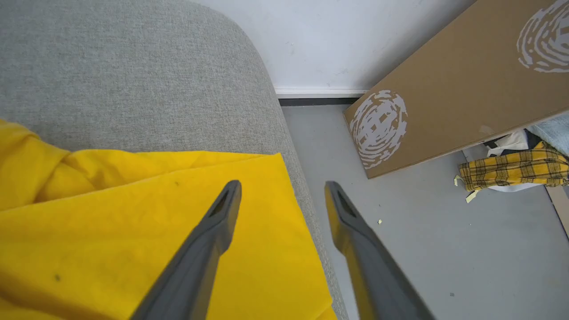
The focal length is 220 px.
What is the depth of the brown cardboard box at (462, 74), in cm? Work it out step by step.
Physical span: about 24.4 cm
Opposite edges: (445, 27), (485, 139)
Span in pixels = sqrt((485 - 445)^2 + (139 - 27)^2) = 119 px
Depth = focal length * physical span / span in pixels = 220 * 24.4 / 119 = 45.1 cm
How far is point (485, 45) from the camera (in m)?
0.391
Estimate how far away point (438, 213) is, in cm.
76.8
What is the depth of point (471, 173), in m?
0.929
